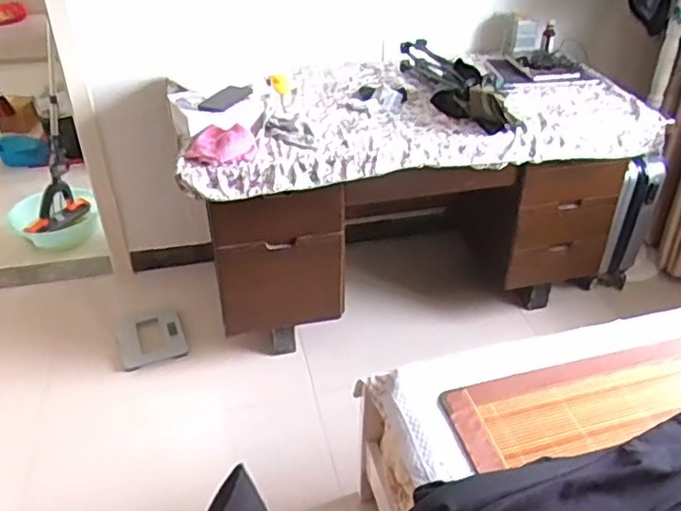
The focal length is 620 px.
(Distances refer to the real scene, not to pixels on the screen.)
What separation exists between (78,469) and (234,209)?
43.00 inches

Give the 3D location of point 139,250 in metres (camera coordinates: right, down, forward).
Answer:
(-0.759, -0.019, 2.371)

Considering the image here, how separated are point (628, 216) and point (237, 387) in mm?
1491

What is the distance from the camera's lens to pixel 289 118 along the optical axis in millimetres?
1706

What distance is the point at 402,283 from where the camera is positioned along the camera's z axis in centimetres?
237.2

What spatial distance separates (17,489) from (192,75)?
143.1cm

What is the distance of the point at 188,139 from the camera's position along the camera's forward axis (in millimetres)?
1614

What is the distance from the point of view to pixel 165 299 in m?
2.318

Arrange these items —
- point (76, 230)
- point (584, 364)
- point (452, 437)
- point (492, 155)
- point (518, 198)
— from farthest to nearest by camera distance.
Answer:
point (76, 230), point (518, 198), point (492, 155), point (584, 364), point (452, 437)

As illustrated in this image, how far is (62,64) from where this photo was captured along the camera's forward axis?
6.645ft

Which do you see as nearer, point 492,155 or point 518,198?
point 492,155

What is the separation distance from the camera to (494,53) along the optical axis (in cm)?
219.5

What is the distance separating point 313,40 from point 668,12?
120.3 cm

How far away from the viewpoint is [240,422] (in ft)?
7.025

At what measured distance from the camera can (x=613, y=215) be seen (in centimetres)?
210.0

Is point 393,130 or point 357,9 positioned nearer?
point 393,130

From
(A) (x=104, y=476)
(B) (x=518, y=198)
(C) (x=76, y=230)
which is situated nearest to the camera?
(B) (x=518, y=198)

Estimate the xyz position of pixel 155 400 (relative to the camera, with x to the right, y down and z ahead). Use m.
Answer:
(-0.640, 0.503, 2.177)

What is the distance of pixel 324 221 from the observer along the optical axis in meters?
1.760

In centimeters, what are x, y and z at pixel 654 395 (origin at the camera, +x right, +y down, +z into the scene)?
(67.4, 30.0, 130.1)

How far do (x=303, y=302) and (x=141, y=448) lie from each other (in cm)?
81.6

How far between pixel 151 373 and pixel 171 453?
11.15 inches

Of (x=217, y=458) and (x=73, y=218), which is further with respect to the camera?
(x=73, y=218)
